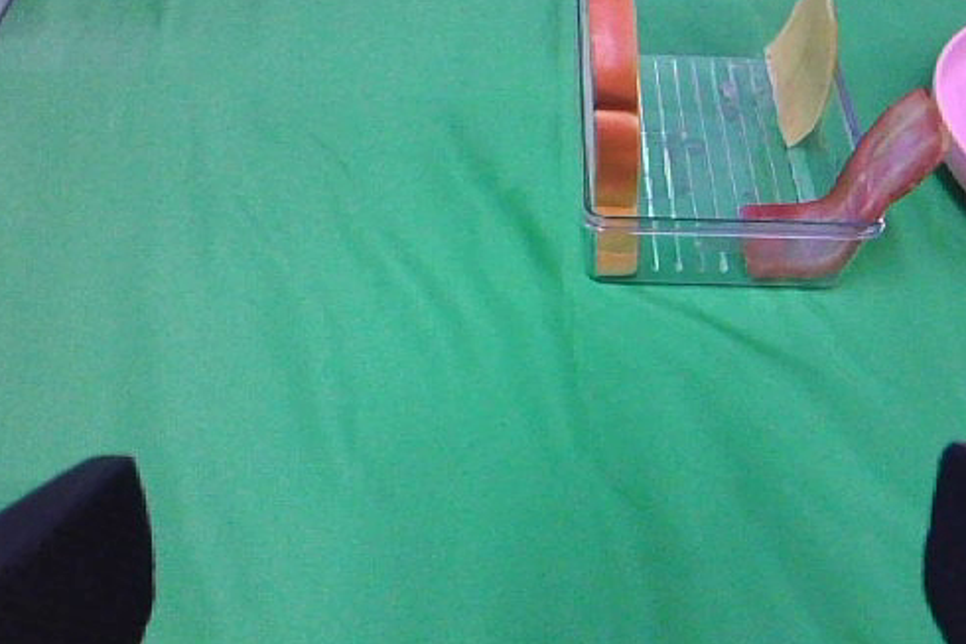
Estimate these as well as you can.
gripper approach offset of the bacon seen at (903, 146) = 11.9 inches
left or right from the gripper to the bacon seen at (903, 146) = right
